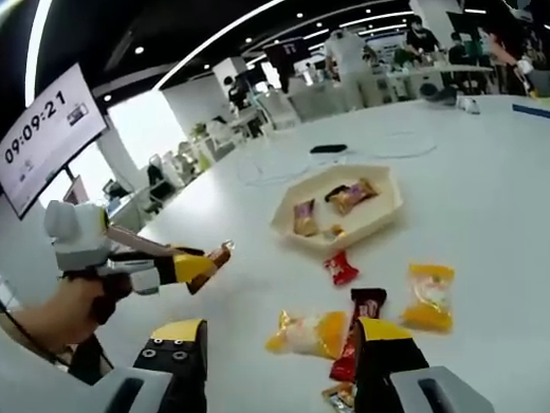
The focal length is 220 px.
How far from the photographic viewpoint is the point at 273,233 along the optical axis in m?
0.378

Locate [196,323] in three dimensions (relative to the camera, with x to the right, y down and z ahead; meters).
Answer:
(-0.039, 0.057, 0.094)

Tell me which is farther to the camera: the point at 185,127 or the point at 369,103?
the point at 185,127

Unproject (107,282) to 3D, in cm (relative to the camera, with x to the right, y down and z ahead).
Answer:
(-16.9, 7.3, 16.9)

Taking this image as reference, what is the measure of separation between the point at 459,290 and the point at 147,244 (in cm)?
33.2

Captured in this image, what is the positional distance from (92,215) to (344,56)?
8.027 feet

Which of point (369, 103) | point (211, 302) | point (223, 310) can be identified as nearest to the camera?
point (223, 310)

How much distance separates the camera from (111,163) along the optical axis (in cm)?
365.7

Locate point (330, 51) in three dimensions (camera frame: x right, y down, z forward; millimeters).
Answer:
(576, -1668, 1926)

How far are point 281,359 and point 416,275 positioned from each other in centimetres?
15.8

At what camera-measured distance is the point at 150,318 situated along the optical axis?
309 millimetres

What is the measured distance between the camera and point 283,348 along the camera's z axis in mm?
192

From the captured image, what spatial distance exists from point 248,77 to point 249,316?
418.4 centimetres

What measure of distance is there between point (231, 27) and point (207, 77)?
2.393 metres

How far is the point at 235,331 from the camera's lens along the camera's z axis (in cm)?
23.3

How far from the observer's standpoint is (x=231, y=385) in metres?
0.171

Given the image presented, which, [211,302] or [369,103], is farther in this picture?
[369,103]

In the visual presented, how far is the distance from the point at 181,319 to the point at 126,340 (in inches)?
5.50

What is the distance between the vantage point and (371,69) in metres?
1.863

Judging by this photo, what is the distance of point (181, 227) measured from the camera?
59.2 centimetres

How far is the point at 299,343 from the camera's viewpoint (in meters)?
0.182

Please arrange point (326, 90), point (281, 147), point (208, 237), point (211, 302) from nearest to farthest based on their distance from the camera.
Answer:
point (211, 302)
point (208, 237)
point (281, 147)
point (326, 90)

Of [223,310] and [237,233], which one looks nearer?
[223,310]
